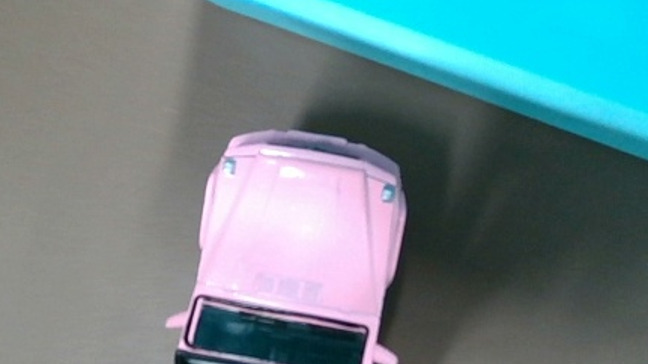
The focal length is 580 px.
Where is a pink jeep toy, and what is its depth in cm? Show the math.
Pixel: (304, 212)
Endpoints: (200, 233), (394, 268)
Apparent size = √((394 − 200)² + (268 − 233)²) = 197 px
True size ≈ 4.7 cm
Distance = focal length × true size ÷ apparent size = 580 × 4.7 ÷ 197 = 13.8 cm
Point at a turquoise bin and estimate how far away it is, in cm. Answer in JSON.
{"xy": [602, 6], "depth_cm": 17.7}
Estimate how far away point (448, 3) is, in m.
0.183
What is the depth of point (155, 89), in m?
0.202
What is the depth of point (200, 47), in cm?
19.8
